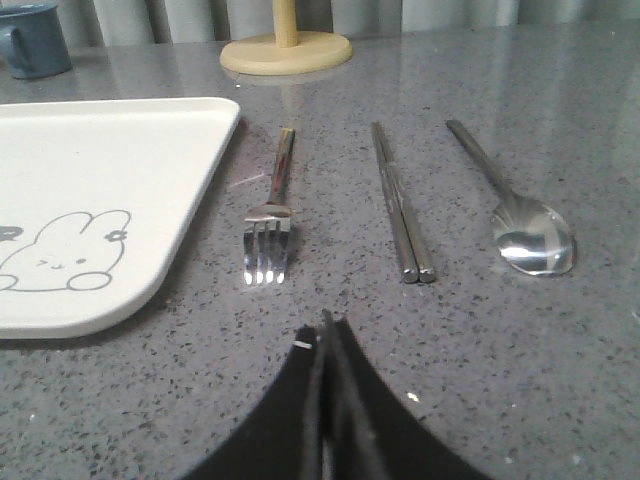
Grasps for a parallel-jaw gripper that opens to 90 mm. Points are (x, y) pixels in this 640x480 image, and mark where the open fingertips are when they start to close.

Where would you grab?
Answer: [[224, 249], [316, 237]]

